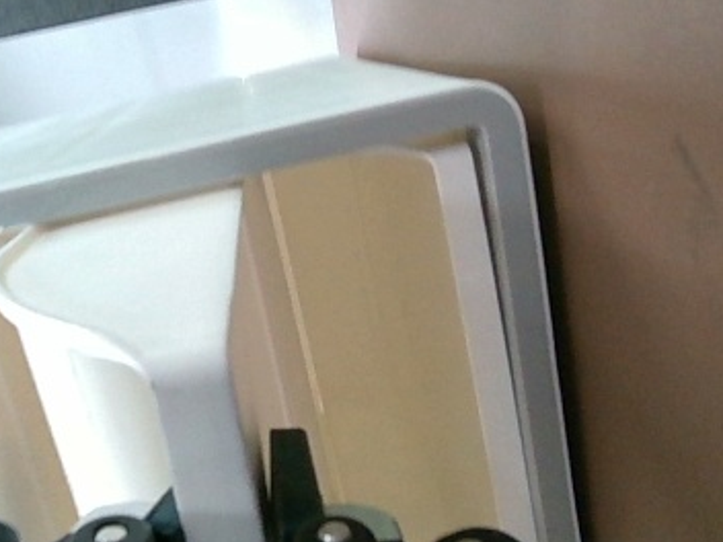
Input: I'm trying to figure out how much farther back pixel (483,233) is than the drawer near (200,419). Any idea (centimeters)? Answer in a sentence.
Output: The extra depth of pixel (483,233) over the drawer near (200,419) is 12.2 centimetres.
Input: Distance of the drawer near (200,419) relative to pixel (450,278) (centimeters)? Answer in a sentence.
Output: Pixel (450,278) and the drawer near (200,419) are 14.6 centimetres apart.
Input: Measure pixel (483,233) to pixel (124,196), straight line. (Unit: centimeters) Answer in a sentence.
Output: Pixel (483,233) and pixel (124,196) are 10.8 centimetres apart.
Input: Depth to pixel (255,405), please. (Unit: centimeters) Answer in a sentence.
Output: Measured from the camera, pixel (255,405) is 14.5 centimetres away.
Input: How far back from the lens is pixel (461,107) (centimeters)? Answer in a sentence.
Output: From the viewpoint of this photo, pixel (461,107) is 22.8 centimetres away.
Input: Is it more than 38 centimetres from the camera to pixel (559,228)? (Y/N)
Output: N
Input: How far does pixel (124,196) lie from the point of view of this shot (centimeters)? Answer in a sentence.
Output: Seen from the camera, pixel (124,196) lies at a depth of 22.1 centimetres.
